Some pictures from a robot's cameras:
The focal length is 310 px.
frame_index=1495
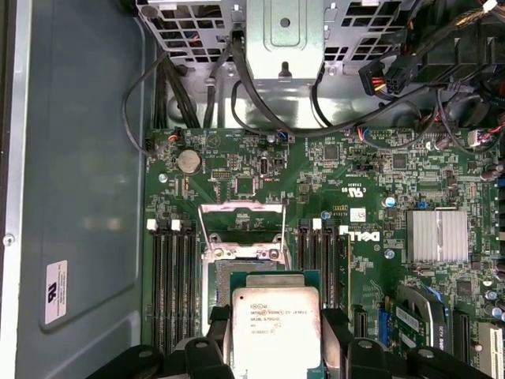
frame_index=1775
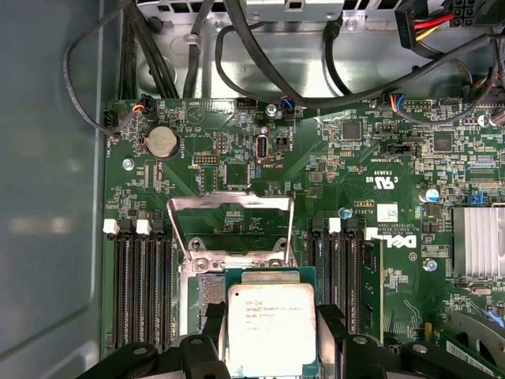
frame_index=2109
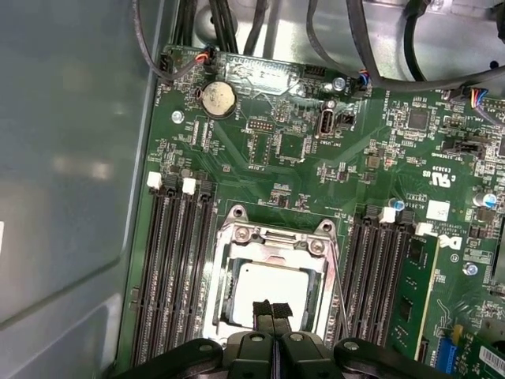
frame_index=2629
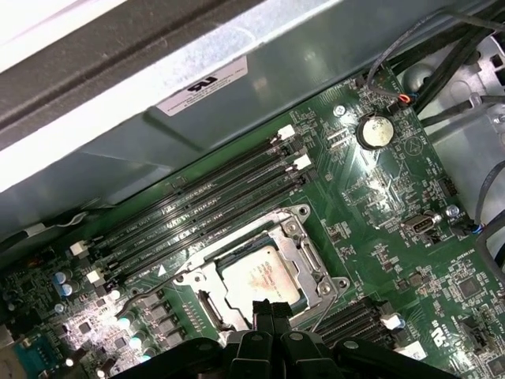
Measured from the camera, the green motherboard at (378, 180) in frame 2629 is 8.1 in away.
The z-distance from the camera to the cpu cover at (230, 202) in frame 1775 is 7.9 in.
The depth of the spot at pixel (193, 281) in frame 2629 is 8.1 in.
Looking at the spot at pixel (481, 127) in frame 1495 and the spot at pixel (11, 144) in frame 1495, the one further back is the spot at pixel (481, 127) in frame 1495.
